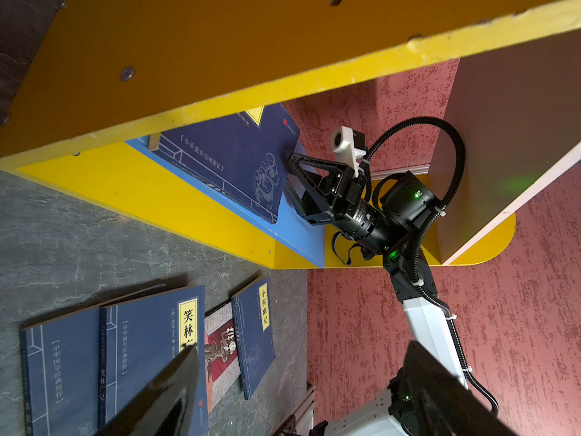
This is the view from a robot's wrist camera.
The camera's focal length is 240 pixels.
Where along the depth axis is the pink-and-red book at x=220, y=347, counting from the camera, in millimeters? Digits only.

423

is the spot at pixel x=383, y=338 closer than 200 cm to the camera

yes

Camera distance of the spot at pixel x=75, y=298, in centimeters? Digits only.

24.5

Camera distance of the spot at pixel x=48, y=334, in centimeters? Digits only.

21.7

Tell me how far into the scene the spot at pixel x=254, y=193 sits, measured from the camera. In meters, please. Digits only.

0.263

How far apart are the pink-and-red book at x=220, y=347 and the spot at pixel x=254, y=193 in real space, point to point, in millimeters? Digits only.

291

